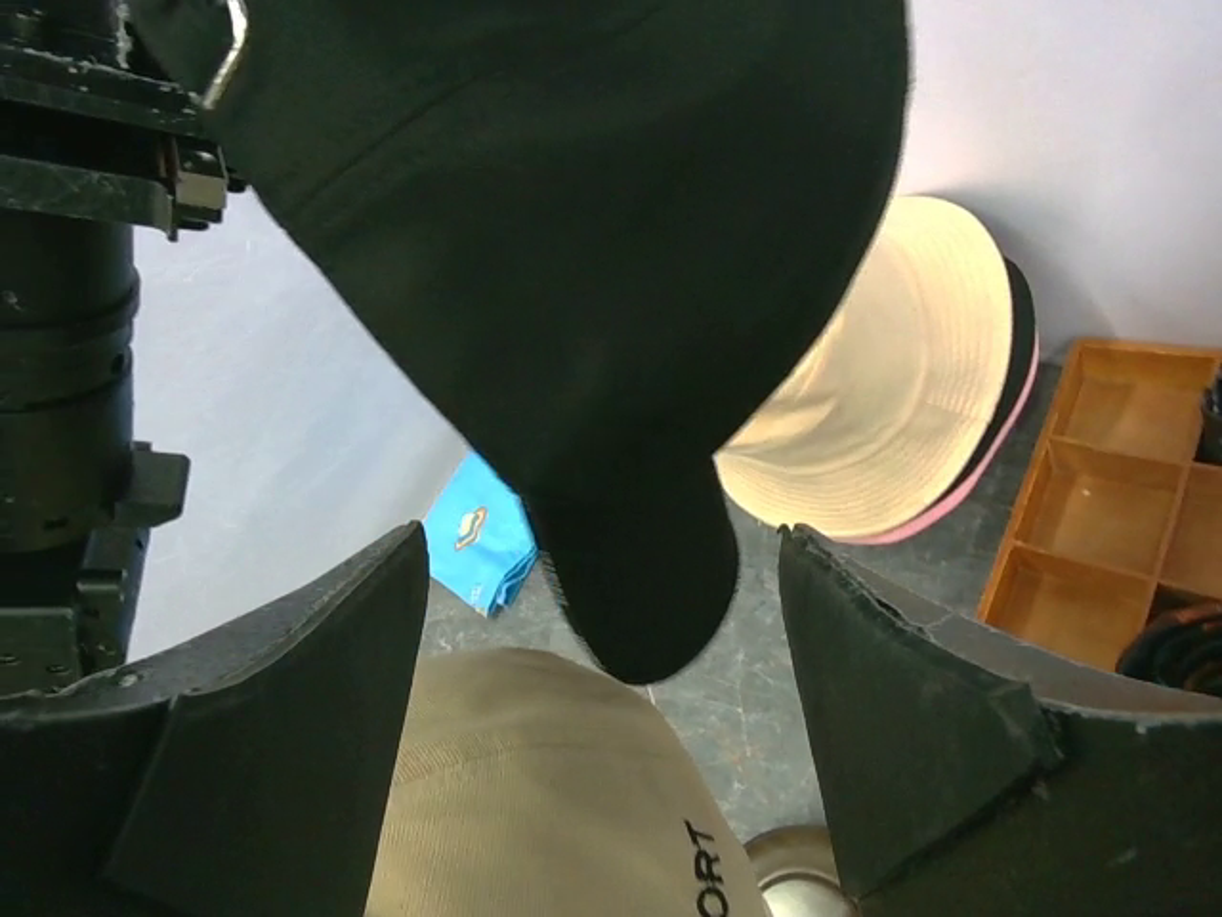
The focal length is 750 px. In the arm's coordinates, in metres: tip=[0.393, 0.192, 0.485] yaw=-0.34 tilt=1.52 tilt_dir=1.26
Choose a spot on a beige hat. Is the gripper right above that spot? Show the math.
Beige hat: at (871, 428)
Going straight down, the gripper lands at: (960, 849)
Error right in the picture: about 0.028 m (as if seen from straight overhead; perspective puts the point's pixel left of the landing spot)
Error up in the picture: about 0.219 m
Picture right, in the arm's axes = (cos(yaw), sin(yaw)) = (cos(-0.34), sin(-0.34)) = (0.943, -0.333)
Picture up, in the arm's axes = (-sin(yaw), cos(yaw)) = (0.333, 0.943)
Move = error right * picture right + error up * picture up = 0.028 * (0.943, -0.333) + 0.219 * (0.333, 0.943) = (0.099, 0.197) m
New position = tip + move = (0.393, 0.192) + (0.099, 0.197) = (0.492, 0.389) m
Distance to move = sqrt(0.099^2 + 0.197^2) = 0.220 m
Lined up (within 0.02 m)? 0.220 >= 0.02, so no
